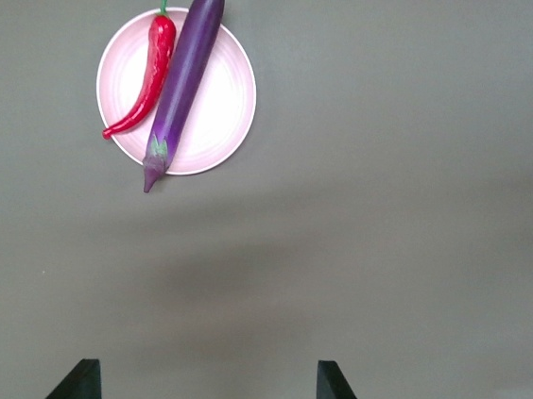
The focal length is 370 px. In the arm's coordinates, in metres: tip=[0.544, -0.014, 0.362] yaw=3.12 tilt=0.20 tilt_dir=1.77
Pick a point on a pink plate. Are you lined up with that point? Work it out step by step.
Pink plate: at (223, 110)
Going straight down, the gripper lands at: (213, 201)
Offset right in the image ≈ 0.017 m
Offset up in the image ≈ 0.121 m
Image right, in the arm's axes = (cos(yaw), sin(yaw)) = (cos(3.12), sin(3.12)) = (-1.000, 0.022)
Image up, in the arm's axes = (-sin(yaw), cos(yaw)) = (-0.022, -1.000)
Move = offset right × image right + offset up × image up = 0.017 × (-1.000, 0.022) + 0.121 × (-0.022, -1.000) = (-0.020, -0.121) m
Goal = tip + move = (0.544, -0.014) + (-0.020, -0.121) = (0.524, -0.135) m
Distance to move = √((-0.020)² + (-0.121)²) = 0.123 m
Lined up (within 0.02 m)? 0.123 ≥ 0.02, so no
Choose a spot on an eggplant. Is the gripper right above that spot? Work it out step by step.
Eggplant: at (197, 37)
Going straight down, the gripper lands at: (213, 201)
Offset right in the image ≈ -0.011 m
Offset up in the image ≈ 0.202 m
Image right, in the arm's axes = (cos(yaw), sin(yaw)) = (cos(3.12), sin(3.12)) = (-1.000, 0.022)
Image up, in the arm's axes = (-sin(yaw), cos(yaw)) = (-0.022, -1.000)
Move = offset right × image right + offset up × image up = -0.011 × (-1.000, 0.022) + 0.202 × (-0.022, -1.000) = (0.007, -0.202) m
Goal = tip + move = (0.544, -0.014) + (0.007, -0.202) = (0.551, -0.216) m
Distance to move = √(0.007² + (-0.202)²) = 0.202 m
Lined up (within 0.02 m)? 0.202 ≥ 0.02, so no
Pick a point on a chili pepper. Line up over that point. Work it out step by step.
Chili pepper: at (162, 32)
Going straight down, the gripper lands at: (213, 201)
Offset right in the image ≈ -0.055 m
Offset up in the image ≈ 0.212 m
Image right, in the arm's axes = (cos(yaw), sin(yaw)) = (cos(3.12), sin(3.12)) = (-1.000, 0.022)
Image up, in the arm's axes = (-sin(yaw), cos(yaw)) = (-0.022, -1.000)
Move = offset right × image right + offset up × image up = -0.055 × (-1.000, 0.022) + 0.212 × (-0.022, -1.000) = (0.050, -0.213) m
Goal = tip + move = (0.544, -0.014) + (0.050, -0.213) = (0.594, -0.227) m
Distance to move = √(0.050² + (-0.213)²) = 0.219 m
Lined up to begin with (within 0.02 m)? 0.219 ≥ 0.02, so no
